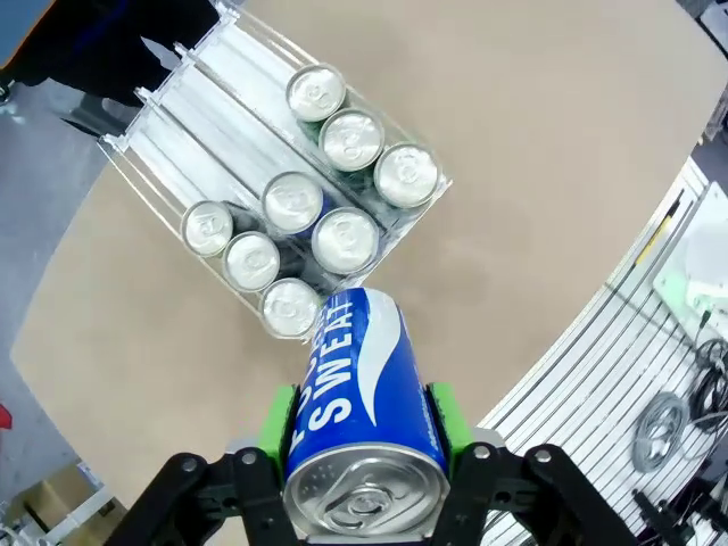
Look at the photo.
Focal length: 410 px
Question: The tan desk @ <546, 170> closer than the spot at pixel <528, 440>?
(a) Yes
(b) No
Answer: (a)

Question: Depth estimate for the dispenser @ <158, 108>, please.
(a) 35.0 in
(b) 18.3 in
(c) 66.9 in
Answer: (b)

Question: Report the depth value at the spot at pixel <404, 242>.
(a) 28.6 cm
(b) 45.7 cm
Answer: (b)

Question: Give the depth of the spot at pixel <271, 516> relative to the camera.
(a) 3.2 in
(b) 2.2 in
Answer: (a)

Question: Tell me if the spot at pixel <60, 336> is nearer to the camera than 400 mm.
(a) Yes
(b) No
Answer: (b)

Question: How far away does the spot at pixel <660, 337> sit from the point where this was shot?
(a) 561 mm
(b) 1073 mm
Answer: (a)

